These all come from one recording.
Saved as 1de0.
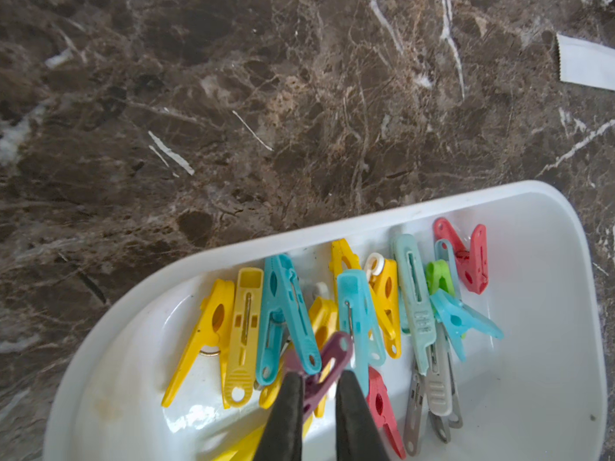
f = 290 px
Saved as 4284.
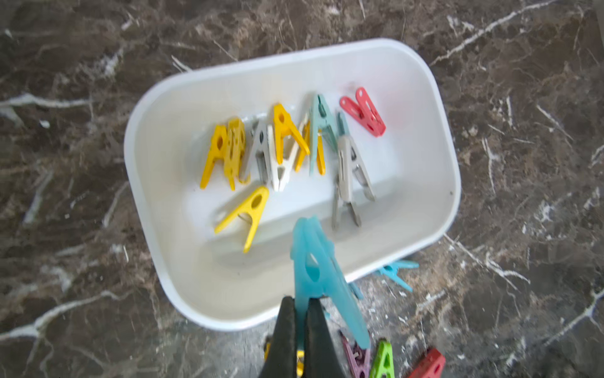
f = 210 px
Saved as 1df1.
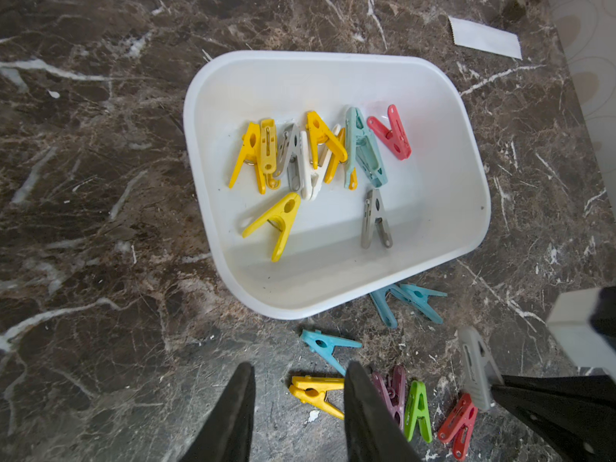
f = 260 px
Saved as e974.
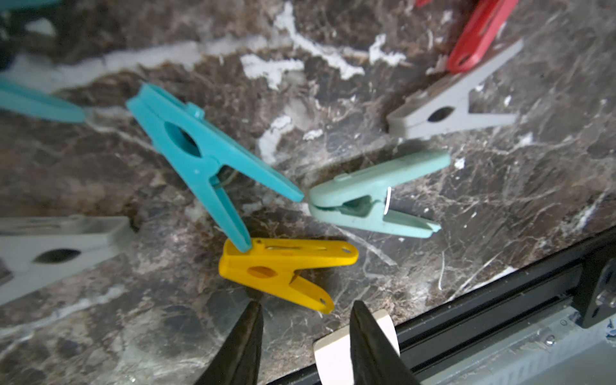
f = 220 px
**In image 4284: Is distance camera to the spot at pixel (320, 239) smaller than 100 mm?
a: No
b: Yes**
b

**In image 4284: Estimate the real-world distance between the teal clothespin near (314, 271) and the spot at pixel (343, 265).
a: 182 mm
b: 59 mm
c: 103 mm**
c

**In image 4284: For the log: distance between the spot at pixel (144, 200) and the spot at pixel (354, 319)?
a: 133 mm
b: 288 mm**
a

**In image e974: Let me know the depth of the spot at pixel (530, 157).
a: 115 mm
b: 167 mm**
a

